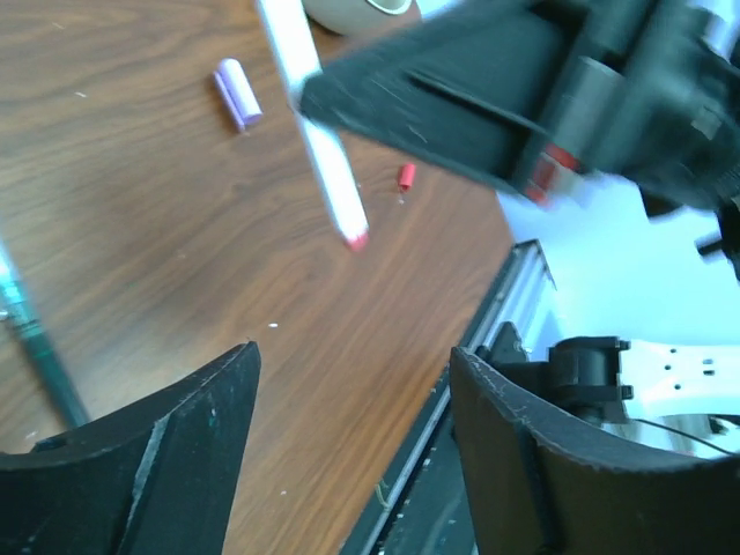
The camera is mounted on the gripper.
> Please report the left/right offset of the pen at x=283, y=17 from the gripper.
Left 0.018 m.
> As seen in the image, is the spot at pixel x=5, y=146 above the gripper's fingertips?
Yes.
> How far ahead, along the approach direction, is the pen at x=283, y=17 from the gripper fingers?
0.061 m.
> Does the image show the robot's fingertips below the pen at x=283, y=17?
Yes.
